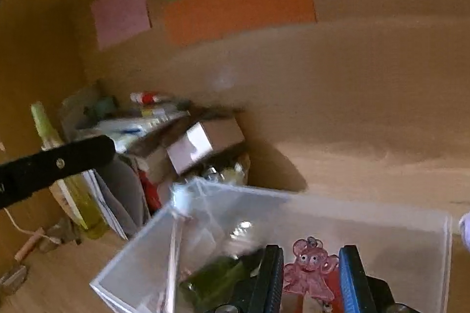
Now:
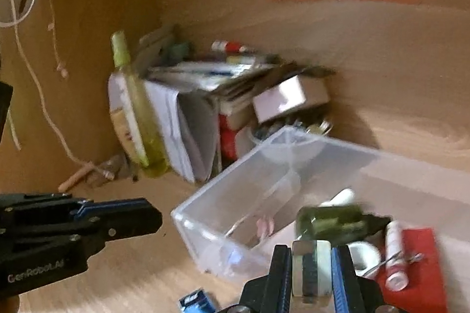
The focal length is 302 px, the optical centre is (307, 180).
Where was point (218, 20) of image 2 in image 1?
[132, 72]
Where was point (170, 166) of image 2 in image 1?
[108, 226]
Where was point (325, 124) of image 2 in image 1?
[239, 167]
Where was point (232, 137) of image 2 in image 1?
[155, 192]
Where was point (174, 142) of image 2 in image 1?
[102, 205]
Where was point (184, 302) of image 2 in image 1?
out of view
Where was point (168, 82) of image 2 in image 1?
hidden
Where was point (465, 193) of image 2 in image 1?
[385, 223]
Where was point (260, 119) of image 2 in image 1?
[178, 171]
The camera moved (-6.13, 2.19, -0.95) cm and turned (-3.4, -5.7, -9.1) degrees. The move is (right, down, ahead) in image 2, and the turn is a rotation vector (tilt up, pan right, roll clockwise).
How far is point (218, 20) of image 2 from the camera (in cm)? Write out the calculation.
Same point in image 1: (132, 72)
Lens distortion: too large to triangulate
Estimated depth ≈ 42.0 cm
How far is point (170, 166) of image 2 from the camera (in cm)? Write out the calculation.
Same point in image 1: (108, 226)
Lens distortion: too large to triangulate
Estimated depth ≈ 43.1 cm
